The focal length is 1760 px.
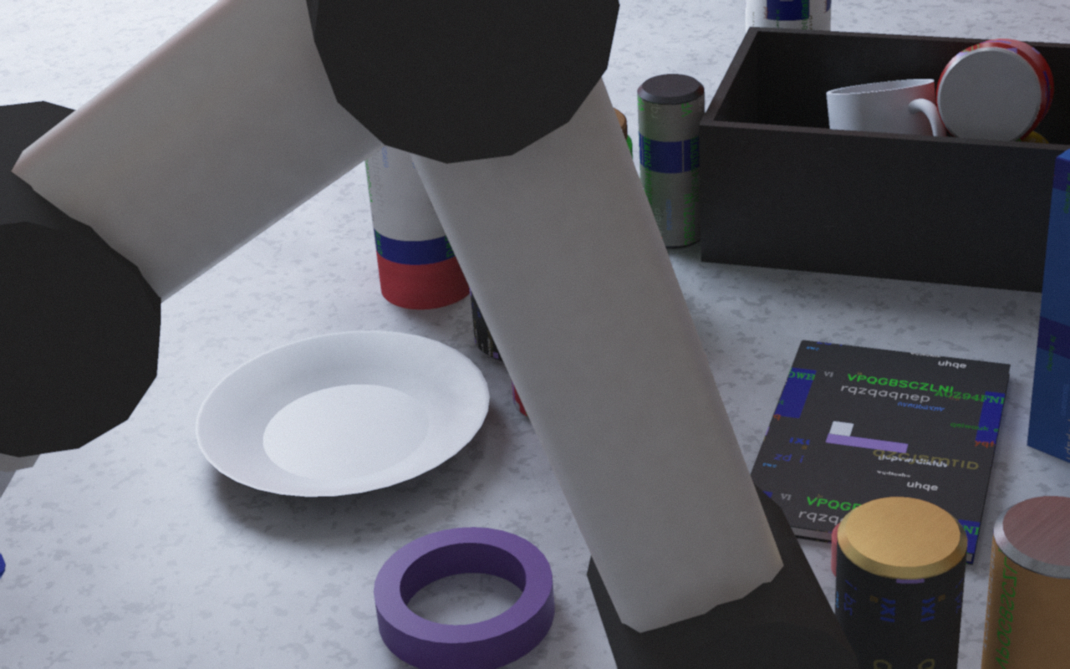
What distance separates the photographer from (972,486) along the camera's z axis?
1.123 m

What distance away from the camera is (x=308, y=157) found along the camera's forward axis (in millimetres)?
638

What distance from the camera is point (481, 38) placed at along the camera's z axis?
1.940 ft

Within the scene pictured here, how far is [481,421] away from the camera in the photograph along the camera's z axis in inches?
47.06

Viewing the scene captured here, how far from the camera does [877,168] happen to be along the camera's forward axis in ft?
4.338

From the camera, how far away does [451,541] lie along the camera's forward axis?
108.5 cm

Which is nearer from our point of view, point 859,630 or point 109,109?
point 109,109

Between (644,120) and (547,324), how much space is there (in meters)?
0.725

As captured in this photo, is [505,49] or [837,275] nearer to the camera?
[505,49]

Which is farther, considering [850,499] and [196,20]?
[850,499]

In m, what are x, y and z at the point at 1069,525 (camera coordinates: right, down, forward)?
(0.275, 0.098, 0.905)

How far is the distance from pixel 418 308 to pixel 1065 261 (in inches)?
19.97

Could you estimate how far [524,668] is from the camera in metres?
1.019

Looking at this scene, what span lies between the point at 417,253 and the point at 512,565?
348 millimetres

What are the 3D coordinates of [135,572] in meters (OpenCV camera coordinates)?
(-0.253, 0.151, 1.117)

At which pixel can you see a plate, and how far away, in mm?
(342, 413), 1249 mm

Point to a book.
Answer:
(881,435)

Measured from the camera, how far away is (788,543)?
82.1cm

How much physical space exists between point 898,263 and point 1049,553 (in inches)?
19.66
